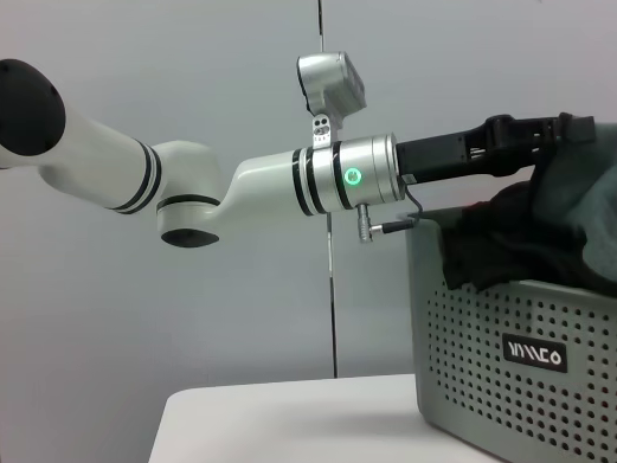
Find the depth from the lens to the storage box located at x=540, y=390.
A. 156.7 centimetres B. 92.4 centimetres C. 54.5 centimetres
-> C
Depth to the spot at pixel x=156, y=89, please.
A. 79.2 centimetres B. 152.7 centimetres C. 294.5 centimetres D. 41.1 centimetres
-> A
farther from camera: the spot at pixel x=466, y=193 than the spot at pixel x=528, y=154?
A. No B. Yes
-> B
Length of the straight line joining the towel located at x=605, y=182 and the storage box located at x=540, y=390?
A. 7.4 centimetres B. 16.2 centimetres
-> B
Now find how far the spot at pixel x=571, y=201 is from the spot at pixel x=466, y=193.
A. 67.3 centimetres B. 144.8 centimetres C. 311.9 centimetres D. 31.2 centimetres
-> D
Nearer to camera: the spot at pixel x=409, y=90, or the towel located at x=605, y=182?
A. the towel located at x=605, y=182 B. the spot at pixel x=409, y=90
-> A
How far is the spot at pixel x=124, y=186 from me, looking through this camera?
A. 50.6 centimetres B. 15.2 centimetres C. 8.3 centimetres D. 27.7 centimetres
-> A
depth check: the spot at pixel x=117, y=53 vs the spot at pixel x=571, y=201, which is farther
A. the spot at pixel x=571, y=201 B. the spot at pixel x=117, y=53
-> B
